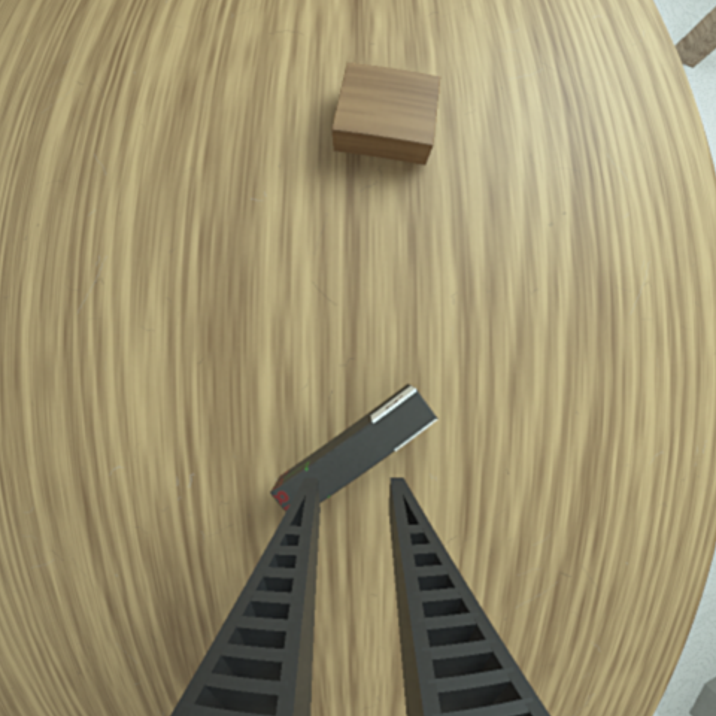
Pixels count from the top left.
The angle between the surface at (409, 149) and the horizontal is 90°.
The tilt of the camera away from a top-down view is 1°.
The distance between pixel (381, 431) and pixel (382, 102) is 145 millimetres.
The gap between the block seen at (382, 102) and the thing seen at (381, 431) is 106 millimetres.
